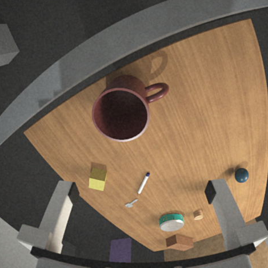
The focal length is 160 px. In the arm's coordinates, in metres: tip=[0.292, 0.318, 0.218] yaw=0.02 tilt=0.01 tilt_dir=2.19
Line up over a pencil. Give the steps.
Pencil: at (143, 183)
Where the gripper would land: (141, 102)
Gap right in the picture ~ 0.003 m
Gap up in the picture ~ -0.212 m
Picture right, in the arm's axes = (cos(yaw), sin(yaw)) = (cos(0.02), sin(0.02)) = (1.000, 0.020)
Picture up, in the arm's axes = (-sin(yaw), cos(yaw)) = (-0.020, 1.000)
Move = gap right * picture right + gap up * picture up = 0.003 * (1.000, 0.020) + (-0.212) * (-0.020, 1.000) = (0.007, -0.212) m
Goal = tip + move = (0.292, 0.318) + (0.007, -0.212) = (0.299, 0.106) m
Length of the move = sqrt(0.007**2 + (-0.212)**2) = 0.212 m
Lined up before the move (within 0.02 m)? 0.212 >= 0.02, so no
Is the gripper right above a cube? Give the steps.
Cube: at (97, 179)
Where the gripper would land: (141, 102)
Gap right in the picture ~ -0.104 m
Gap up in the picture ~ -0.172 m
Picture right, in the arm's axes = (cos(yaw), sin(yaw)) = (cos(0.02), sin(0.02)) = (1.000, 0.020)
Picture up, in the arm's axes = (-sin(yaw), cos(yaw)) = (-0.020, 1.000)
Move = gap right * picture right + gap up * picture up = -0.104 * (1.000, 0.020) + (-0.172) * (-0.020, 1.000) = (-0.101, -0.174) m
Goal = tip + move = (0.292, 0.318) + (-0.101, -0.174) = (0.191, 0.144) m
Length of the move = sqrt((-0.101)**2 + (-0.174)**2) = 0.201 m
Lined up (within 0.02 m)? 0.201 >= 0.02, so no
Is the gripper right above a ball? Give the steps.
Ball: at (241, 175)
Where the gripper would land: (141, 102)
Gap right in the picture ~ 0.264 m
Gap up in the picture ~ -0.182 m
Picture right, in the arm's axes = (cos(yaw), sin(yaw)) = (cos(0.02), sin(0.02)) = (1.000, 0.020)
Picture up, in the arm's axes = (-sin(yaw), cos(yaw)) = (-0.020, 1.000)
Move = gap right * picture right + gap up * picture up = 0.264 * (1.000, 0.020) + (-0.182) * (-0.020, 1.000) = (0.268, -0.177) m
Goal = tip + move = (0.292, 0.318) + (0.268, -0.177) = (0.560, 0.141) m
Length of the move = sqrt(0.268**2 + (-0.177)**2) = 0.321 m
Lined up (within 0.02 m)? 0.321 >= 0.02, so no
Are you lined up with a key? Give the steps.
Key: at (130, 204)
Where the gripper would land: (141, 102)
Gap right in the picture ~ -0.037 m
Gap up in the picture ~ -0.314 m
Picture right, in the arm's axes = (cos(yaw), sin(yaw)) = (cos(0.02), sin(0.02)) = (1.000, 0.020)
Picture up, in the arm's axes = (-sin(yaw), cos(yaw)) = (-0.020, 1.000)
Move = gap right * picture right + gap up * picture up = -0.037 * (1.000, 0.020) + (-0.314) * (-0.020, 1.000) = (-0.031, -0.315) m
Goal = tip + move = (0.292, 0.318) + (-0.031, -0.315) = (0.261, 0.003) m
Length of the move = sqrt((-0.031)**2 + (-0.315)**2) = 0.317 m
Lined up (within 0.02 m)? 0.317 >= 0.02, so no
